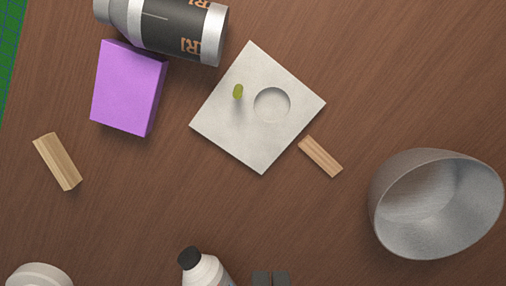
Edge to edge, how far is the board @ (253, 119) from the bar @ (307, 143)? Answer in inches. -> 0.5 inches
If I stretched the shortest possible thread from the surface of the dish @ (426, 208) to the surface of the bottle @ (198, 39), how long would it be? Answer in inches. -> 8.6 inches
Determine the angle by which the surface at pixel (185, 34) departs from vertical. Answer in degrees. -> 82°
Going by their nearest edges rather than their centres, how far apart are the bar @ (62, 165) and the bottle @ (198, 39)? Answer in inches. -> 6.1 inches
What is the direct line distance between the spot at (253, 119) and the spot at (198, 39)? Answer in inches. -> 4.3 inches
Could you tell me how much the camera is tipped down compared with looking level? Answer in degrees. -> 67°
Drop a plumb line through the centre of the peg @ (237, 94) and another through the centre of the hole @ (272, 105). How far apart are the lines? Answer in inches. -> 1.6 inches
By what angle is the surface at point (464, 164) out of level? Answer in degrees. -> 71°
